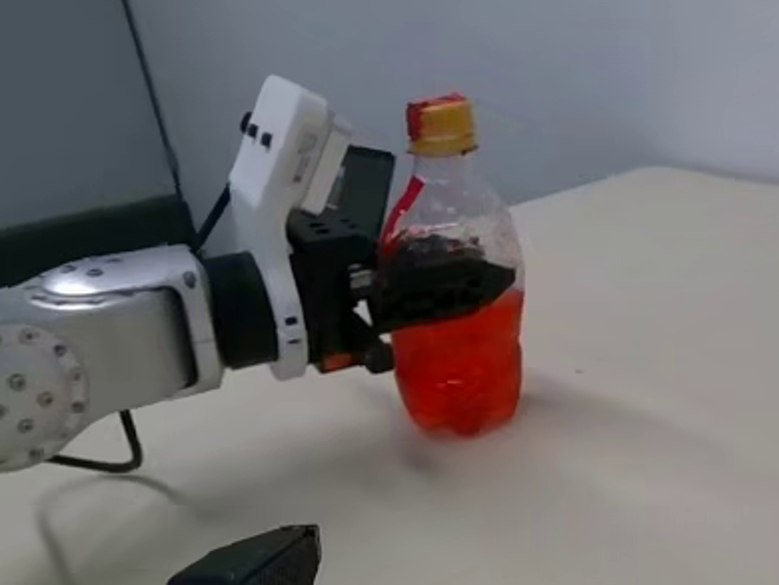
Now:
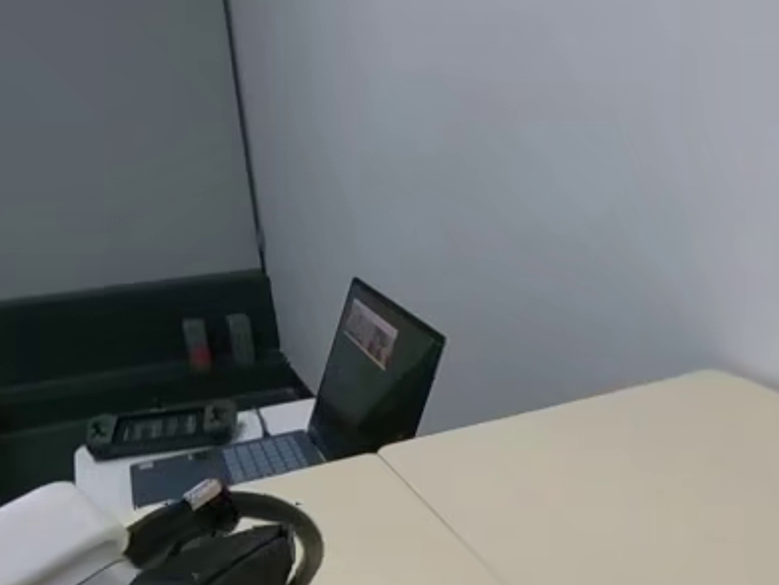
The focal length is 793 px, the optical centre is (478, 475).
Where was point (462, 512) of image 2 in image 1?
hidden
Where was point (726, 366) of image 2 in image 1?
[659, 163]
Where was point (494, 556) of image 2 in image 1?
hidden
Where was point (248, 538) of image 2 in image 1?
on the gripper
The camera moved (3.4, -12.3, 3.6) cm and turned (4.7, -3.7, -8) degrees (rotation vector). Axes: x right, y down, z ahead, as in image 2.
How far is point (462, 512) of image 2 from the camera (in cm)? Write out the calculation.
Match in image 1: hidden, so can't triangulate
Estimated depth ~ 60.3 cm
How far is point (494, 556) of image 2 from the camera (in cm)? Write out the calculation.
Match in image 1: hidden, so can't triangulate
Estimated depth ~ 54.4 cm
